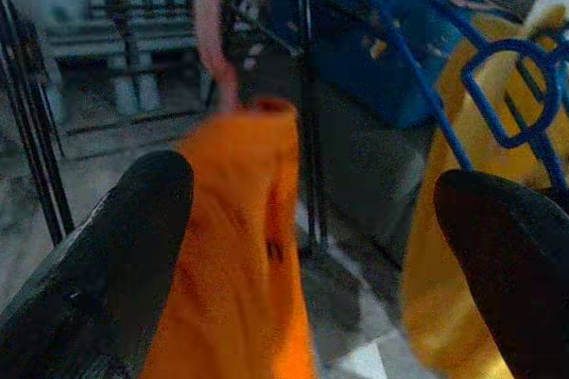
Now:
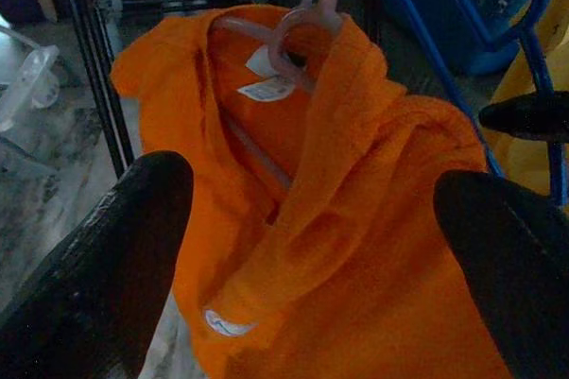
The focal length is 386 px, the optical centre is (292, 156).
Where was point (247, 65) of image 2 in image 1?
hidden
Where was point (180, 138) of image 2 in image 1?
hidden
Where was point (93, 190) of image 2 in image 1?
[29, 264]
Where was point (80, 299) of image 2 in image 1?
on the gripper
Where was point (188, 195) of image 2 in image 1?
on the gripper
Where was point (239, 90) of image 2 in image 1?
hidden
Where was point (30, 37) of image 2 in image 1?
out of view
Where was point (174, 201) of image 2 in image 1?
on the gripper
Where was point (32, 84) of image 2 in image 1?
out of view
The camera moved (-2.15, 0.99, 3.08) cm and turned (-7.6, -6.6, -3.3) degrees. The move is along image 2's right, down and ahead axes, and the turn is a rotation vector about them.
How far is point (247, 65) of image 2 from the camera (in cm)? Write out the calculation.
Same point in image 1: hidden, so can't triangulate
Depth ≈ 19.6 cm
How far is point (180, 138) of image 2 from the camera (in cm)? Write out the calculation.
Same point in image 1: hidden, so can't triangulate
Depth ≈ 19.4 cm
